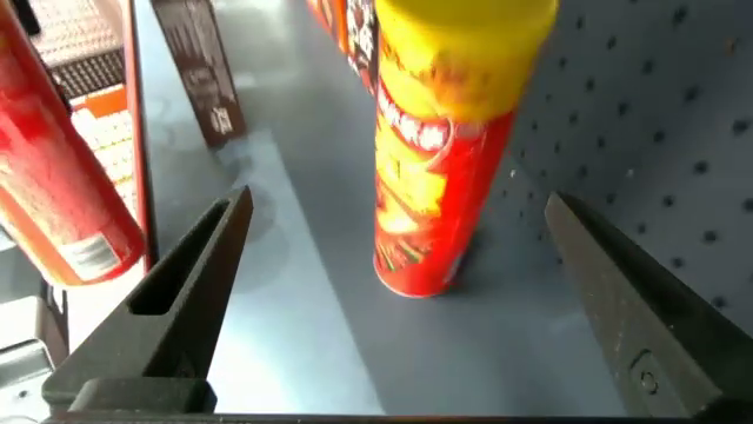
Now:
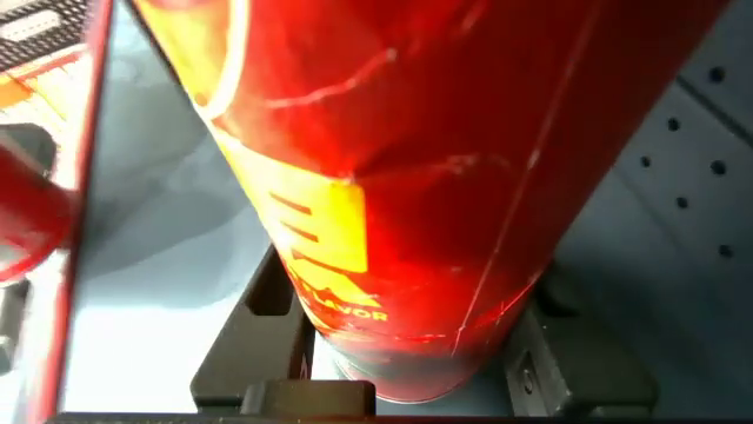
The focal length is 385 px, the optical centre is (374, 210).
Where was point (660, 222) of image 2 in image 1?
[516, 226]
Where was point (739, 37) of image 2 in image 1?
[531, 134]
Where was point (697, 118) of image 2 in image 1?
[523, 170]
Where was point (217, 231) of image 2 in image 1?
[250, 242]
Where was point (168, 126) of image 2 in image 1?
[200, 174]
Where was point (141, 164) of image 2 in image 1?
[185, 200]
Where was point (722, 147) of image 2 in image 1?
[534, 185]
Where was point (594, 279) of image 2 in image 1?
[482, 260]
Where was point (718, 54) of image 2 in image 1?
[526, 140]
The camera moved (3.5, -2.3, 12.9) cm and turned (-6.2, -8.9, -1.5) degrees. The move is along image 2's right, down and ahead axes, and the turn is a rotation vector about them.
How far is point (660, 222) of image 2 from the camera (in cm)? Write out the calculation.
Same point in image 1: (516, 226)
Lens distortion: small
Corrected for the turn = (516, 226) rotated by (6.2, 8.9, 1.5) degrees = (589, 189)
Disparity in x = 589 - 660 = -71 px
Pixels from centre = 589 - 374 = 215 px
Depth = (focal length * move right - pixels from centre * move ahead) / disparity = (385 * 3.5 - 215 * 12.9) / (-71) = (1347.5 - 2773.5) / (-71) = -1426 / (-71) = 20.1 cm
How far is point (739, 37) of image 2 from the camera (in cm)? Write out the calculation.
Same point in image 1: (531, 134)
Lens distortion: small
Corrected for the turn = (531, 134) rotated by (6.2, 8.9, 1.5) degrees = (615, 87)
Disparity in x = 615 - 739 = -124 px
Pixels from centre = 615 - 374 = 241 px
Depth = (focal length * move right - pixels from centre * move ahead) / disparity = (385 * 3.5 - 241 * 12.9) / (-124) = (1347.5 - 3108.9) / (-124) = -1761.4 / (-124) = 14.2 cm
